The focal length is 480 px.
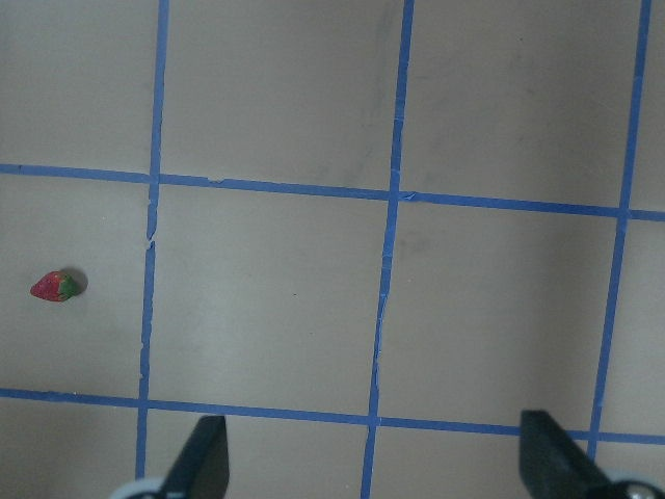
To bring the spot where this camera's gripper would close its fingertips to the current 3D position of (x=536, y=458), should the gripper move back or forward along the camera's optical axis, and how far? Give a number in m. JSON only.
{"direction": "back", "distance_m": 0.027}

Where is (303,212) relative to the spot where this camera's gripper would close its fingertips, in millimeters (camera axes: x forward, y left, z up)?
(329, 43, 97)

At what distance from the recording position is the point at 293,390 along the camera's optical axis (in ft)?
1.656

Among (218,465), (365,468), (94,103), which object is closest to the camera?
(218,465)

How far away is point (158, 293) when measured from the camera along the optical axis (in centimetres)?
49.6

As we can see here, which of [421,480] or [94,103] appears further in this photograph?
[421,480]

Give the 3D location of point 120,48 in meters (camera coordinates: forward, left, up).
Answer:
(0.476, 0.212, 0.201)

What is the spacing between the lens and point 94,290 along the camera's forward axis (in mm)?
496

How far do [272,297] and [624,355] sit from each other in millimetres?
372

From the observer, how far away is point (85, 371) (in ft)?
1.648

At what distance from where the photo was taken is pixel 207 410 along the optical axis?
1.659ft

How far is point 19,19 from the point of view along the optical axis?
474 mm

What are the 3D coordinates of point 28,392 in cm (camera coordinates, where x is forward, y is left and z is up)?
(50.4, 32.0, -14.8)

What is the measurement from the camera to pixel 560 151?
486 mm

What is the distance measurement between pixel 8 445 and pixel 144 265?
0.245m

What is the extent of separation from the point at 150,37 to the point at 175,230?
191 millimetres

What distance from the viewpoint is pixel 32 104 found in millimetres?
480

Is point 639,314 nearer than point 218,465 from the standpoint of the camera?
No

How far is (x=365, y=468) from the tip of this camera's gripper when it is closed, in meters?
0.393

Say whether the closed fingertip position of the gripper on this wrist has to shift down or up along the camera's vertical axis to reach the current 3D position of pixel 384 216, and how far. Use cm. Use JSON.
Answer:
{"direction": "up", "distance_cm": 9.3}

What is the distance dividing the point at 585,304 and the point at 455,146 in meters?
0.212

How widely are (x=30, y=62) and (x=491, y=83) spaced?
18.09 inches

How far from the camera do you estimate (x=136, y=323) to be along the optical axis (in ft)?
1.636

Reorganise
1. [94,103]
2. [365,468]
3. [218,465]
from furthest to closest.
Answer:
1. [365,468]
2. [94,103]
3. [218,465]

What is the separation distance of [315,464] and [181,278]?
242 mm

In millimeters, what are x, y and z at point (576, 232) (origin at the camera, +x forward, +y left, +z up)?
(493, -248, 20)
